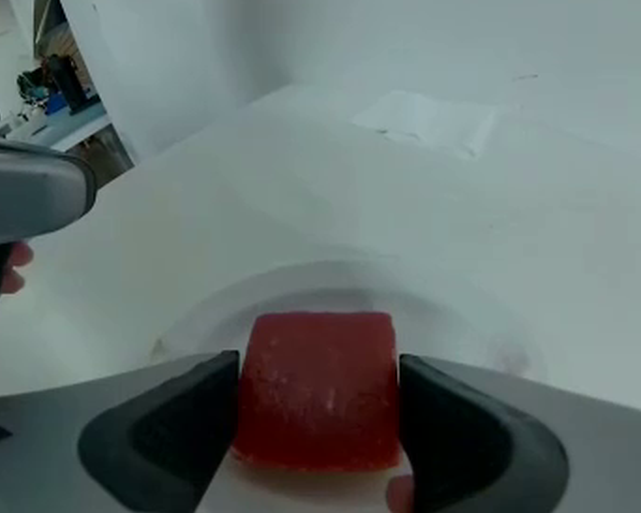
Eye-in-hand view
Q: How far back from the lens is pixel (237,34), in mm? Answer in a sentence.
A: Pixel (237,34) sits 401 mm from the camera.
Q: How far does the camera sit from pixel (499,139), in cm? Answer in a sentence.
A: Relative to the camera, pixel (499,139) sits at a depth of 22.4 cm.
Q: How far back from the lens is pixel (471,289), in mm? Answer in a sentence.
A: Pixel (471,289) has a depth from the camera of 157 mm.
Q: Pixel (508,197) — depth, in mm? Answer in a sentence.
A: The z-distance from the camera to pixel (508,197) is 187 mm.
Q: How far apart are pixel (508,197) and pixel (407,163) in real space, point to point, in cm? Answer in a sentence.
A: Pixel (508,197) and pixel (407,163) are 8.8 cm apart.
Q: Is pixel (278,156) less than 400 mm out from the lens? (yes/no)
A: yes
